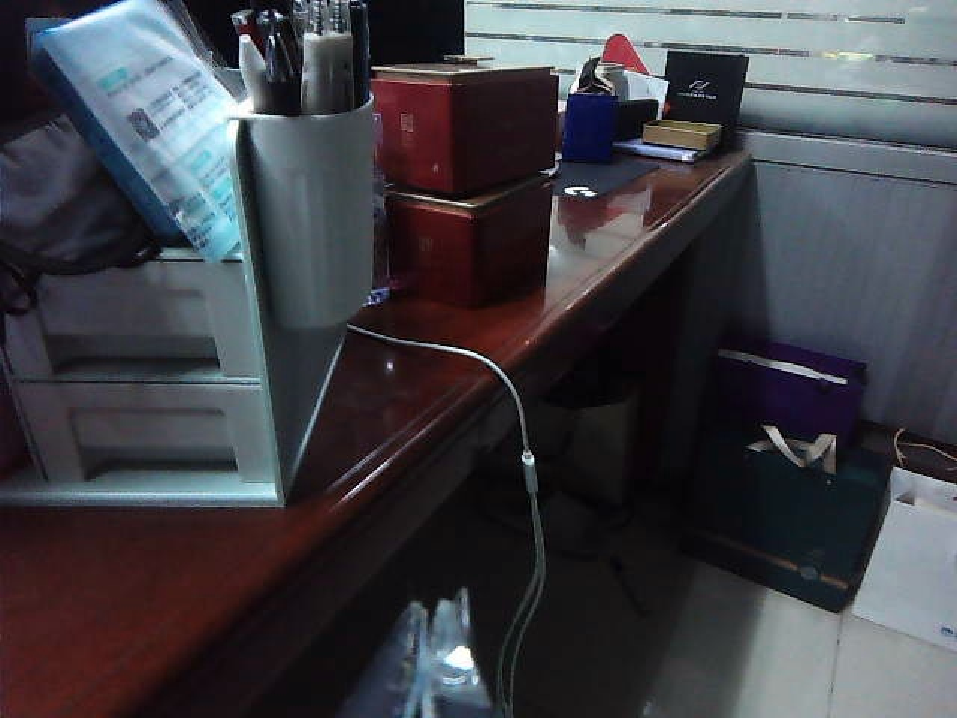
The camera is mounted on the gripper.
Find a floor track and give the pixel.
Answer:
not found
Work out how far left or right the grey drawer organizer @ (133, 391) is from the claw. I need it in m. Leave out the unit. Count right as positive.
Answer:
-0.163
